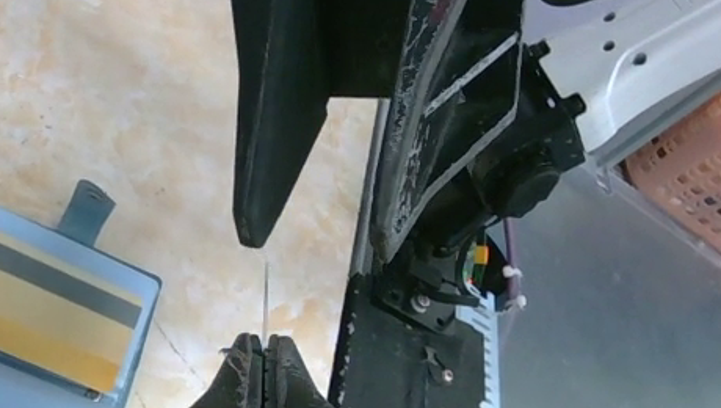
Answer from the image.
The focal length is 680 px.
The spot at (36, 124) has a depth from the camera of 377 mm.
Seen from the camera, the spot at (710, 265) lies further off than the spot at (666, 16) by about 450 mm.
The photo places the spot at (574, 324) at a depth of 608 mm.
The spot at (681, 281) sits 803 mm from the camera.
In this image, the depth of the spot at (46, 281) is roughly 309 mm.
The distance separating the spot at (245, 393) and the spot at (574, 324) is roughly 548 mm.
